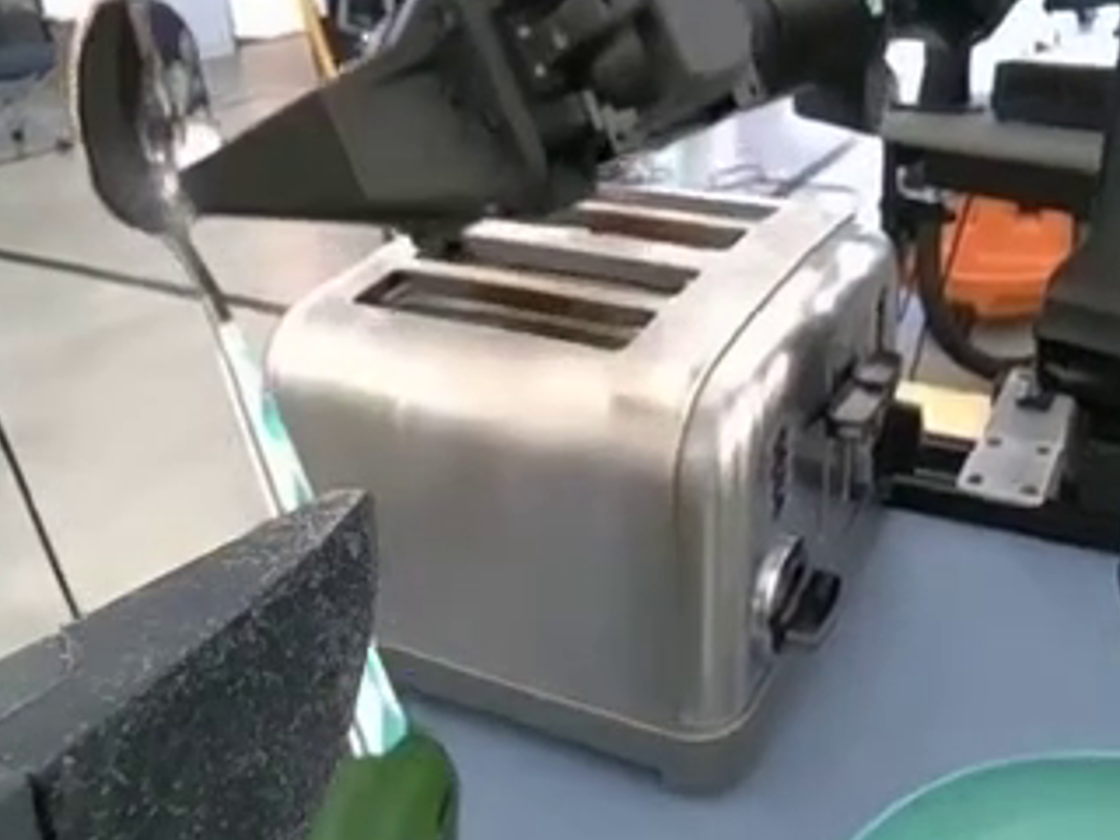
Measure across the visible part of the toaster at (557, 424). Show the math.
True size ≈ 30.5 cm
Opposite edges: (281, 325), (861, 534)
Size in pixels = √((861 − 281)² + (534 − 325)²) = 617 px
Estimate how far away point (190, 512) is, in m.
2.426
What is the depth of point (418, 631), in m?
0.526
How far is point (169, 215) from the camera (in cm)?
26.0
